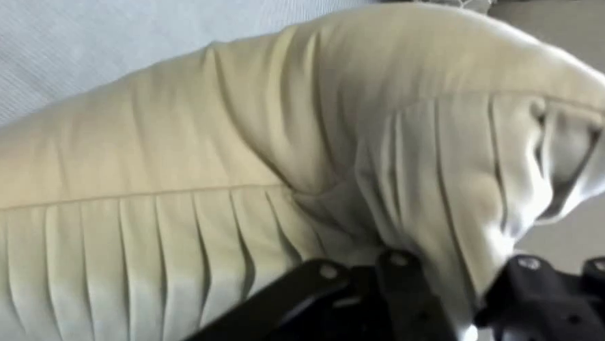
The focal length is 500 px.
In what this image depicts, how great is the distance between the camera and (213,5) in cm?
49.1

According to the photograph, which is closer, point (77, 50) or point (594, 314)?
point (594, 314)

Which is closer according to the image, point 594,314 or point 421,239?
point 594,314

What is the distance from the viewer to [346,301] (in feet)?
0.385

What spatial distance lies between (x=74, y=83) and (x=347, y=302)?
1.209 ft

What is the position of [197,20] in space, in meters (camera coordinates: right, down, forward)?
(-0.098, -0.140, 0.481)

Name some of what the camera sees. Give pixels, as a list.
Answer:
- pleated cream pillow (164,147)

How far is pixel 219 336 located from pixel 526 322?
5.9cm

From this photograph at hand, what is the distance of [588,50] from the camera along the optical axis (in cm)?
60.9

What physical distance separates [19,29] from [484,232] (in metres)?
0.392

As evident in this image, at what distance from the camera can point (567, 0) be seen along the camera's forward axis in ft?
2.335

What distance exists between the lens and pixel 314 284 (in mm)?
113

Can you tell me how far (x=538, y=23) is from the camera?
68.7 centimetres

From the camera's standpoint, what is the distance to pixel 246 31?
51.3cm

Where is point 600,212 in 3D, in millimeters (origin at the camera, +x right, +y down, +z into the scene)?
(294, 42, 483)

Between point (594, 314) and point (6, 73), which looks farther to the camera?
point (6, 73)

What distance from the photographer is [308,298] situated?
4.27 inches

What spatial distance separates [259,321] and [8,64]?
0.370 m
